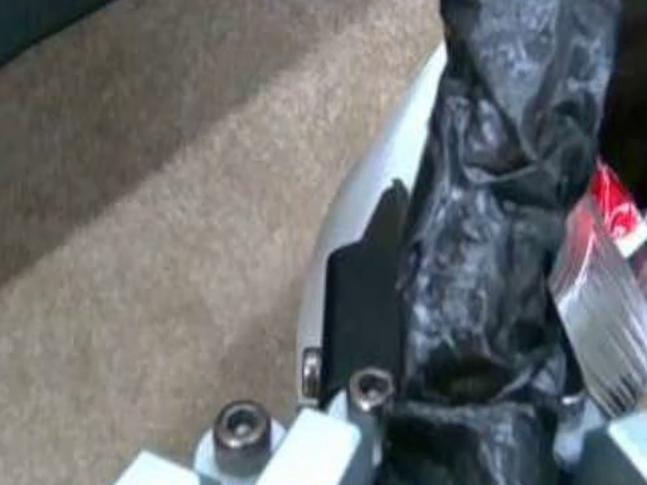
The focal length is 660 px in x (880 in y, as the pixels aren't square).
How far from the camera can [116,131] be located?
0.461m

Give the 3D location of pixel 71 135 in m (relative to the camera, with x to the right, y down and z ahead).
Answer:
(-0.170, -0.054, 0.451)

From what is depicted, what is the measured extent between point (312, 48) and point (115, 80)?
0.155 metres

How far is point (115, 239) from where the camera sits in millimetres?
438

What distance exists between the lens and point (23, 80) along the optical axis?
1.485ft

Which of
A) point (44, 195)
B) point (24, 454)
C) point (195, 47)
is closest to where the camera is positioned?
point (24, 454)

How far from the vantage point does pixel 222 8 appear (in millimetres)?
517

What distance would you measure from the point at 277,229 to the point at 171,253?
7.6cm

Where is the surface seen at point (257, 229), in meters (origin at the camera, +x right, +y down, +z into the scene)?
(-0.047, -0.007, 0.470)

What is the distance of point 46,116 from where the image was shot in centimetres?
44.9

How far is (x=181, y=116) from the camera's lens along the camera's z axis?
1.571 ft

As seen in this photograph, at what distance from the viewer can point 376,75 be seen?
54.4cm

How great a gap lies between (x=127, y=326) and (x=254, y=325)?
8.2 cm

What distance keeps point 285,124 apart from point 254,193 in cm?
5.2

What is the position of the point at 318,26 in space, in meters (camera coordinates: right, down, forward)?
(-0.003, -0.135, 0.541)

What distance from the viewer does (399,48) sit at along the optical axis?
56.1 cm

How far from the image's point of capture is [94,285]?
426mm

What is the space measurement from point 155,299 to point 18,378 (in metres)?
0.087

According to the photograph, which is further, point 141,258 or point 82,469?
point 141,258

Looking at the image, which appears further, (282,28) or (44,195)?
(282,28)

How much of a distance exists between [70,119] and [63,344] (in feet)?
0.390

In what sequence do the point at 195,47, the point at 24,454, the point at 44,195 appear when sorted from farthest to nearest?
the point at 195,47 > the point at 44,195 > the point at 24,454
